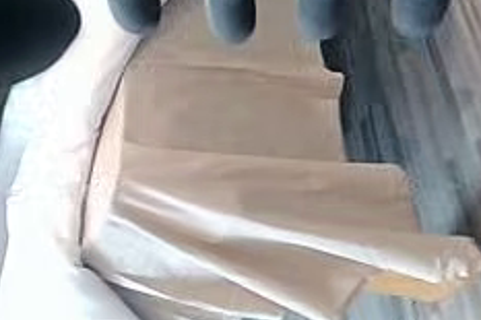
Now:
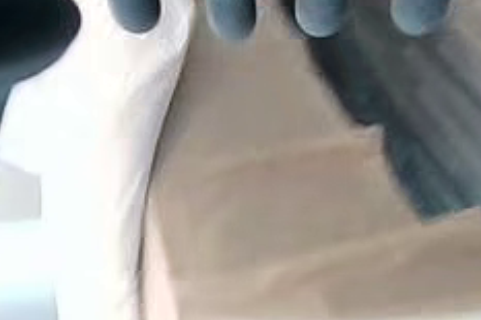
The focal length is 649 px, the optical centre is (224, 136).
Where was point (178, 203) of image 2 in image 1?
[148, 82]
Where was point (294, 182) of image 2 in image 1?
[252, 96]
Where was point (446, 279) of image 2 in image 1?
[345, 211]
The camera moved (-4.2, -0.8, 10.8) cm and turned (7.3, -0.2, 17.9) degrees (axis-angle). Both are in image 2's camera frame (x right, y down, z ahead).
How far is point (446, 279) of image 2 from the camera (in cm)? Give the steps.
In image 1: (345, 211)
Lens distortion: small
Without the rotation = (345, 211) rotated by (-7.3, 0.2, -17.9) degrees = (380, 253)
Shift in x = 380 − 446 = -66 px
Pixels from centre = 380 − 224 = 156 px
Depth = (focal length × move right − pixels from centre × move ahead) ÷ shift = (649 × (-4.2) − 156 × 10.8) ÷ (-66) = (-2725.8 − 1684.8) ÷ (-66) = -4410.6 ÷ (-66) = 66.8 cm
